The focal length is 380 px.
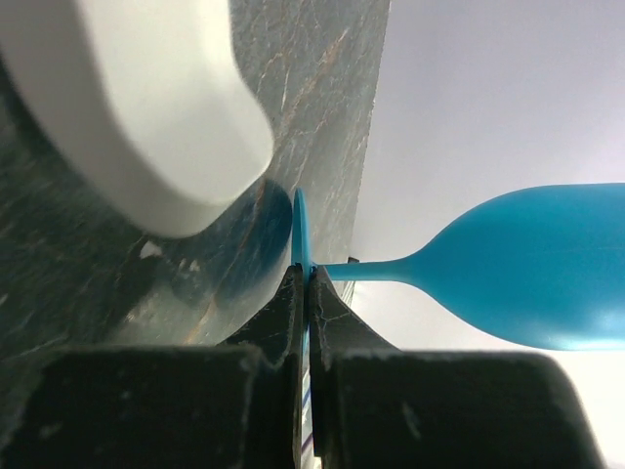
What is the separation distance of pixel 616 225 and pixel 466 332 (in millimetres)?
413

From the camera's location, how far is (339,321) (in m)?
0.09

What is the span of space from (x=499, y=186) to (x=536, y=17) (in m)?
0.14

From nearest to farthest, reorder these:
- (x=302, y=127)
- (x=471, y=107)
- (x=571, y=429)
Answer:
(x=571, y=429)
(x=302, y=127)
(x=471, y=107)

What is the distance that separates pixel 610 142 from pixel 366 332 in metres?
0.31

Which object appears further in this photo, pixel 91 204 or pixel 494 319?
pixel 494 319

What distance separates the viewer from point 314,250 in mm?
268

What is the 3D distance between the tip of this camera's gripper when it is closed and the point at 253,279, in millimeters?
34

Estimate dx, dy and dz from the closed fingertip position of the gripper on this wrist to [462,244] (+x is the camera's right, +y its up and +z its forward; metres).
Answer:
(0.067, 0.013, 0.014)

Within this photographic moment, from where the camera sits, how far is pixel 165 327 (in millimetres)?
116

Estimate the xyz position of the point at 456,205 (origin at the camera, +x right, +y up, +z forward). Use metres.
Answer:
(0.143, 0.030, 0.378)

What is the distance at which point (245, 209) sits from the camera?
0.466 ft

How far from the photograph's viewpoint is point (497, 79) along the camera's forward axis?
0.939ft

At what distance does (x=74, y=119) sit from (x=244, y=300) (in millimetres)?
128

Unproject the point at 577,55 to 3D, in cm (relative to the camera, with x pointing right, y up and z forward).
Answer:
(18.1, 12.3, 25.8)

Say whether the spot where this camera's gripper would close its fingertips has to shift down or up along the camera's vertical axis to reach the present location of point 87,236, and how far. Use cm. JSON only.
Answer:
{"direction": "up", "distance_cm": 1.7}

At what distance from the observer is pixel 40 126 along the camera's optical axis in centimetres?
6.1

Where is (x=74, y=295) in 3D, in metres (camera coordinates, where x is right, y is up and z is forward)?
(-0.050, -0.012, 0.079)

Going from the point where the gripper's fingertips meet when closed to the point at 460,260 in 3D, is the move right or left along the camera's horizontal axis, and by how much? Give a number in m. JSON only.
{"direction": "right", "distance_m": 0.065}

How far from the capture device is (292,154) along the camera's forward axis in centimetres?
16.9

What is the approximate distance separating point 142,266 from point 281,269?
11.4cm

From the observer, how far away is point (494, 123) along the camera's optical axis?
0.31 m

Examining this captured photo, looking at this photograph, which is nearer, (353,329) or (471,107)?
(353,329)

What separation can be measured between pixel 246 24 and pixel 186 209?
0.230 feet

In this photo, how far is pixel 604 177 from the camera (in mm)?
304

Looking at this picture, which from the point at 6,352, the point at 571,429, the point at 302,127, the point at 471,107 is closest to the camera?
the point at 571,429
